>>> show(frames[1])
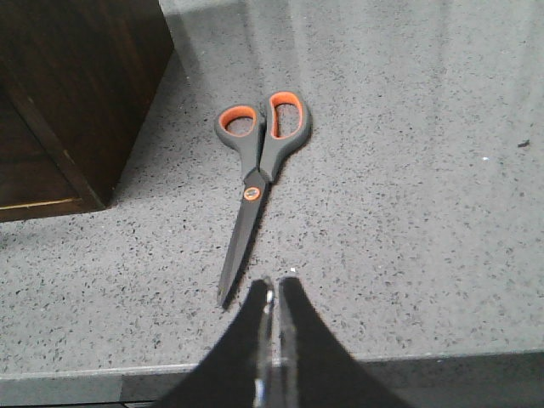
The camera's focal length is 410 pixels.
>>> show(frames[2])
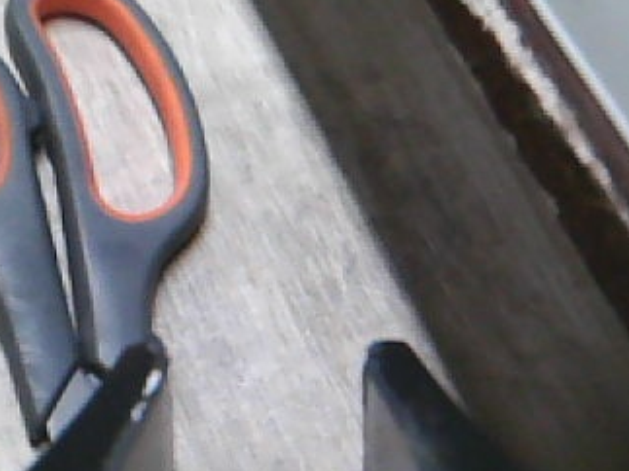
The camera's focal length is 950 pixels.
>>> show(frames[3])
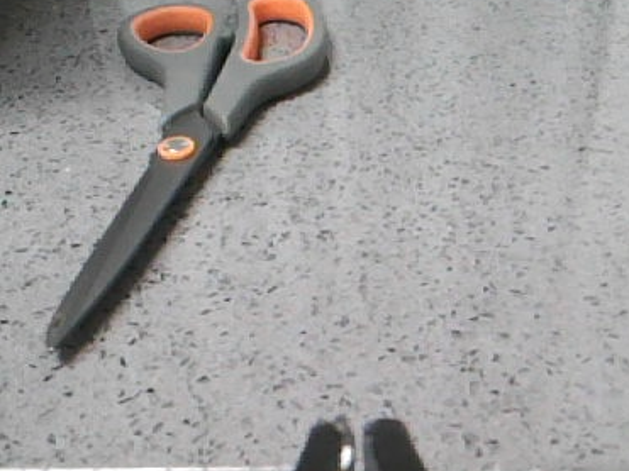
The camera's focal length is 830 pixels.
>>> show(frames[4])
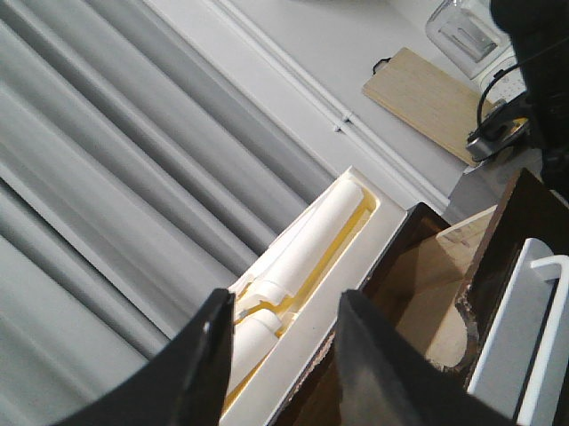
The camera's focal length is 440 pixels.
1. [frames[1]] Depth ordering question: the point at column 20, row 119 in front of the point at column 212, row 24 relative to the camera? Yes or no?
Yes
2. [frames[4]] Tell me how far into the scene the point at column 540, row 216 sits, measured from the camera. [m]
About 0.312 m
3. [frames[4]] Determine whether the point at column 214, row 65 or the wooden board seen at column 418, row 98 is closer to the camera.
The point at column 214, row 65
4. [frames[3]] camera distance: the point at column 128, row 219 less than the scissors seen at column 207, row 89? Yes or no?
Yes
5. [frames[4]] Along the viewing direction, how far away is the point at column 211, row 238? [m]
About 0.915 m
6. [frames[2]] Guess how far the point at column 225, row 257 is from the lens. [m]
About 0.210 m
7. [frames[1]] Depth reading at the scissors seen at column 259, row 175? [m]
About 0.291 m
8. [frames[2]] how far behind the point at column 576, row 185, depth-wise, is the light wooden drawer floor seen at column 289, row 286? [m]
About 0.061 m
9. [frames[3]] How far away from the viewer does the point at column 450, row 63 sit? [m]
About 0.308 m
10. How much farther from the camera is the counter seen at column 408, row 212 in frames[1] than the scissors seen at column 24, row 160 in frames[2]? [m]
0.063 m
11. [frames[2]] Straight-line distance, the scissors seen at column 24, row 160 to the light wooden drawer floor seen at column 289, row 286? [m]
About 0.063 m
